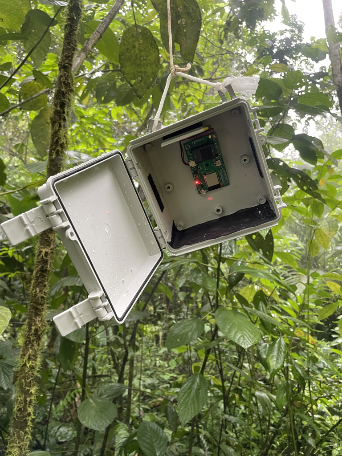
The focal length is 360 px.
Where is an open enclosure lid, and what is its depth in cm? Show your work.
Position in the image: (109, 229)
Edge pixels: (89, 162), (132, 304)
Apparent span = sqrt((132 - 89)**2 + (304 - 162)**2) = 148 px
Real span ~ 15.1 cm
Depth = focal length * real span / apparent span = 360 * 15.1 / 148 = 36.7 cm
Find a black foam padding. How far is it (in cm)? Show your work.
Position in the image: (222, 226)
Edge pixels: (168, 243), (273, 211)
Apparent span = sqrt((273 - 168)**2 + (243 - 211)**2) = 110 px
Real span ~ 13.0 cm
Depth = focal length * real span / apparent span = 360 * 13.0 / 110 = 42.5 cm
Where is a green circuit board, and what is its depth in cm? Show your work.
Position in the image: (206, 162)
Edge pixels: (198, 136), (213, 189)
Apparent span = sqrt((213 - 198)**2 + (189 - 136)**2) = 55 px
Real span ~ 6.6 cm
Depth = focal length * real span / apparent span = 360 * 6.6 / 55 = 43.2 cm
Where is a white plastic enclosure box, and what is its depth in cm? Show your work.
Position in the image: (216, 205)
Edge pixels: (152, 211), (265, 141)
Apparent span = sqrt((265 - 152)**2 + (211 - 141)**2) = 133 px
Real span ~ 15.8 cm
Depth = focal length * real span / apparent span = 360 * 15.8 / 133 = 42.8 cm
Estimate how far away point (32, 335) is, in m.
0.372
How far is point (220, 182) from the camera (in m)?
0.444
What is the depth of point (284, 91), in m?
0.584
